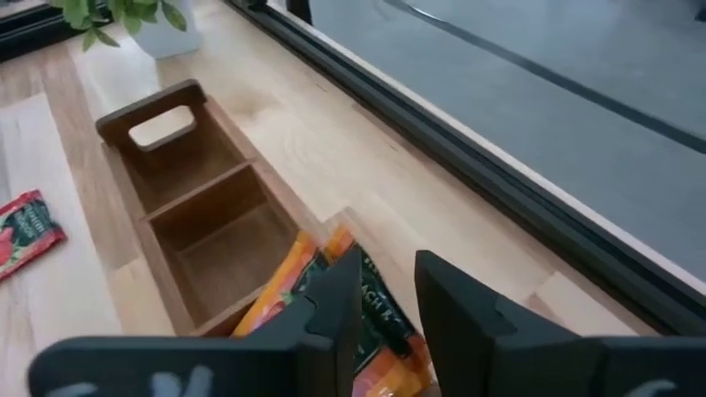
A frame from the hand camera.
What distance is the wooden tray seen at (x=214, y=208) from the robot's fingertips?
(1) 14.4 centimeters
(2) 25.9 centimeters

(1) 14.4 centimeters

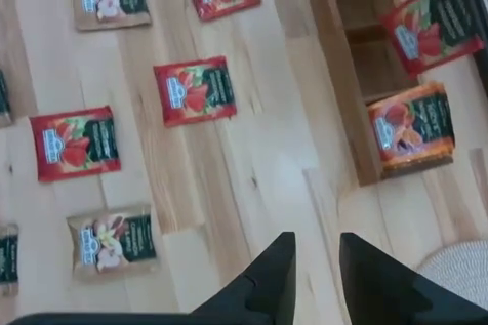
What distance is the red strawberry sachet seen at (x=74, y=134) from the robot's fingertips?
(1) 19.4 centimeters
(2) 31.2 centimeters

(2) 31.2 centimeters

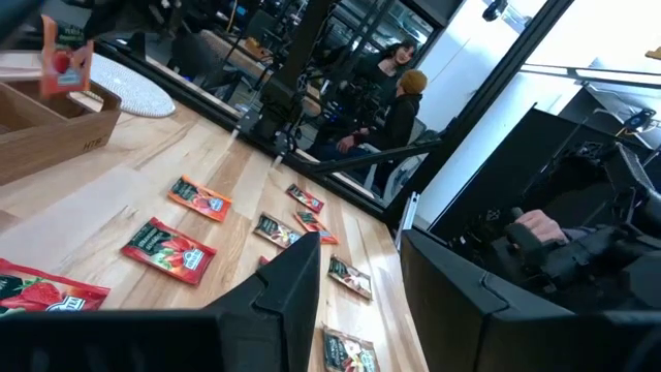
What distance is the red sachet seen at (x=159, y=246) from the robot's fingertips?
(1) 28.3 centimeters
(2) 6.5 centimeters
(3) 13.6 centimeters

(1) 28.3 centimeters

